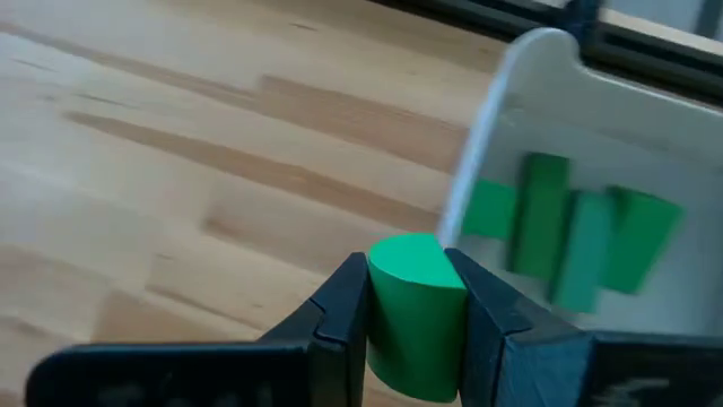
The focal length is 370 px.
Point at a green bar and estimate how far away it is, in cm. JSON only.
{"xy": [546, 170], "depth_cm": 23.0}
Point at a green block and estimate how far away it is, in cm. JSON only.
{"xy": [649, 216], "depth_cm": 21.9}
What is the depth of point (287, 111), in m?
0.249
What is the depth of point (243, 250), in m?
0.243
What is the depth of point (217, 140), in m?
0.249
